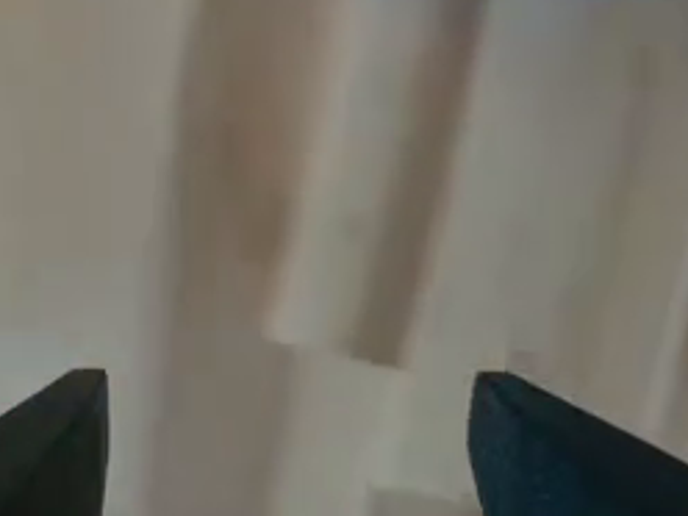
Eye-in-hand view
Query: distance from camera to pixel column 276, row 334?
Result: Looks like 28.3 centimeters.
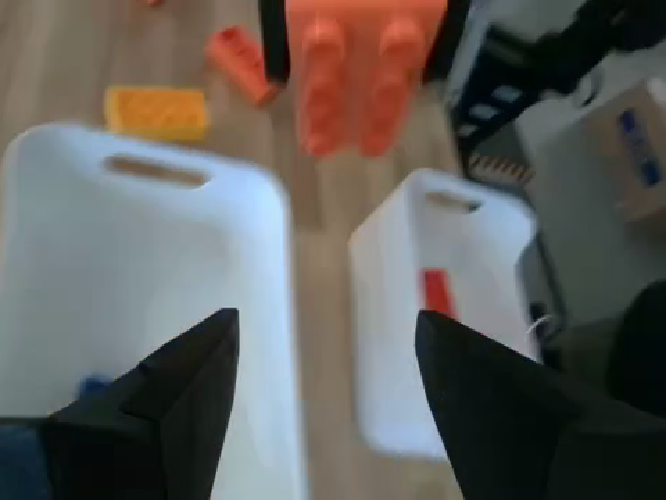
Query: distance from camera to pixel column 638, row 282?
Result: Looks like 251.8 centimeters.
